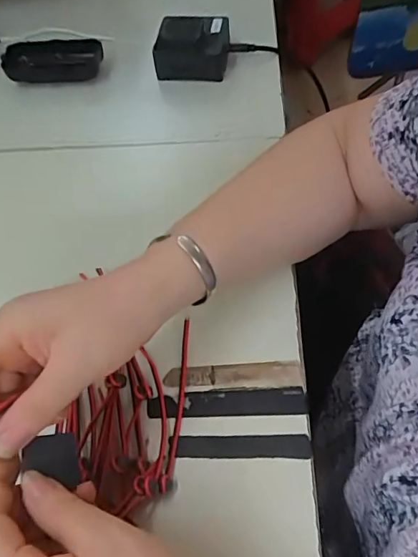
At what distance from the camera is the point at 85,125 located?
569 millimetres

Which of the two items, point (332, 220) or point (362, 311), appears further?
point (362, 311)

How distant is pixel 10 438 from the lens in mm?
229

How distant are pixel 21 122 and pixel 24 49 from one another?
0.085 metres

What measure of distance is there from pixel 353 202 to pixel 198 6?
660mm

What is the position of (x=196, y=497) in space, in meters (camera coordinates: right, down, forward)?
(-0.008, 0.147, 0.295)

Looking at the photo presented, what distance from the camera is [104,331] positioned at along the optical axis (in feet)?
0.840

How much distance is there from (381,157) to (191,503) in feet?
0.891

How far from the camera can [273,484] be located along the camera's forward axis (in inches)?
11.57

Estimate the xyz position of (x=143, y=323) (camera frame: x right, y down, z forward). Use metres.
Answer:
(-0.039, 0.027, 0.270)

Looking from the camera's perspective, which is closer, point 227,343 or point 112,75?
point 227,343

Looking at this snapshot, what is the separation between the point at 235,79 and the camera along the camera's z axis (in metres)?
0.504

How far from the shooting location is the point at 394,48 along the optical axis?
1186 millimetres

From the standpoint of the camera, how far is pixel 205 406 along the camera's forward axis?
12.71 inches

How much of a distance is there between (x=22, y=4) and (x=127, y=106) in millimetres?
353

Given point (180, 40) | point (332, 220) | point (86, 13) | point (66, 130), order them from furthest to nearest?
point (86, 13) → point (66, 130) → point (180, 40) → point (332, 220)

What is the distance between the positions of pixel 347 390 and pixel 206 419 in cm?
24.6

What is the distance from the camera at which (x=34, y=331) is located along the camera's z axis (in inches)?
9.49

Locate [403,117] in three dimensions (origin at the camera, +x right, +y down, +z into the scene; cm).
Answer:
(13.0, -10.7, 30.0)

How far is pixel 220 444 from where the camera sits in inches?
12.14

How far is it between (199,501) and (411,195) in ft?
0.837

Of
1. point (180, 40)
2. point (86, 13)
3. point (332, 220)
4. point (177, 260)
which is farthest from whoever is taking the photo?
point (86, 13)

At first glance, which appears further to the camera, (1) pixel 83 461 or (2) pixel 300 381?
(2) pixel 300 381
